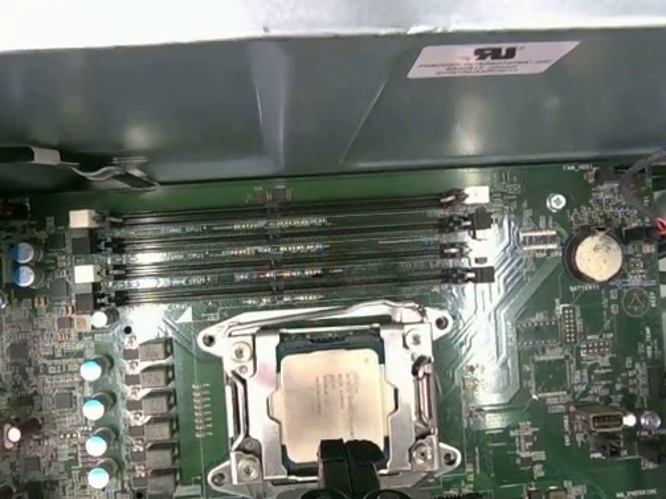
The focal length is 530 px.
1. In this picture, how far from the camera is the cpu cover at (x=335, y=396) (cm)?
20.3 centimetres
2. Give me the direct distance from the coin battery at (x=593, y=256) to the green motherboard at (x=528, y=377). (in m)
0.057 metres
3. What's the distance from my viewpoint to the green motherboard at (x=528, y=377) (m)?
0.219 metres
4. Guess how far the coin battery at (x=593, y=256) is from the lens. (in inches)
8.6 inches
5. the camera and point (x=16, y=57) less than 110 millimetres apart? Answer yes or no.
yes
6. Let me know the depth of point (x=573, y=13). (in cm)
6.7 centimetres
